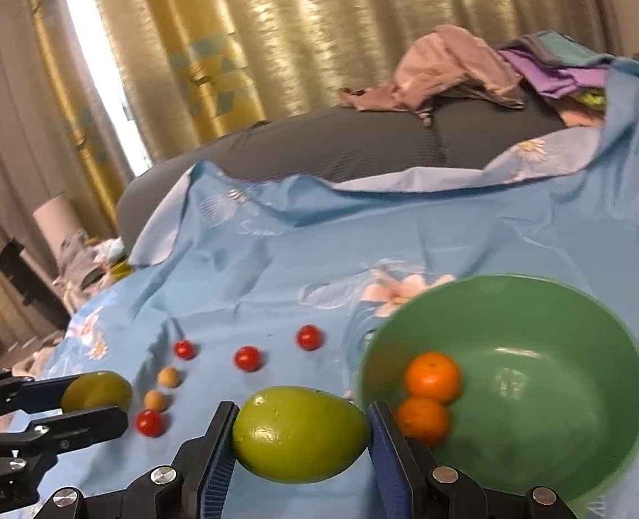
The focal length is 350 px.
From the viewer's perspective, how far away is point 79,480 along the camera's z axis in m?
0.23

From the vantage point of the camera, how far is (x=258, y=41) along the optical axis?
3.080 feet

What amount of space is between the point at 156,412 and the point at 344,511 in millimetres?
238

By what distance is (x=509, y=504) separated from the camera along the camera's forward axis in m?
0.06

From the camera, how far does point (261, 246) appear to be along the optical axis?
60.8 centimetres

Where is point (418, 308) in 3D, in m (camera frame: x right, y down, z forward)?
(0.081, 0.038, 0.272)

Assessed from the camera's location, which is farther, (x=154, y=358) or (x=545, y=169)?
(x=545, y=169)

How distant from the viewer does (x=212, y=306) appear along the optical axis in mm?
441

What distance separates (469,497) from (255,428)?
6.3 centimetres

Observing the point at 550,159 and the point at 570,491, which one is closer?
the point at 570,491

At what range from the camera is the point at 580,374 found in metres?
0.21

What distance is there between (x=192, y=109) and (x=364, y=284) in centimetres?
99.9

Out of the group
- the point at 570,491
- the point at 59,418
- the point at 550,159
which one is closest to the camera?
the point at 59,418

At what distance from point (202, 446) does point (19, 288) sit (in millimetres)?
1566

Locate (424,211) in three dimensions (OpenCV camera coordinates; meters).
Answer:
(0.183, -0.088, 0.582)

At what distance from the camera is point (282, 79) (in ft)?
3.23

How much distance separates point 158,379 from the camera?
0.38 m

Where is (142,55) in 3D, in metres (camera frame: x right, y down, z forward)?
(-0.582, -0.736, 0.926)

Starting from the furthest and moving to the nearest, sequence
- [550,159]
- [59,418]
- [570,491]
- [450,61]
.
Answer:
[450,61] > [550,159] > [570,491] > [59,418]

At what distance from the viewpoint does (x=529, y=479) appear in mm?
171

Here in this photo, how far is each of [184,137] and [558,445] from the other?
1268mm

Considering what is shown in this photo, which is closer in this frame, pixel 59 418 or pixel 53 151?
pixel 59 418

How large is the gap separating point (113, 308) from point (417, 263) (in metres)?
0.53
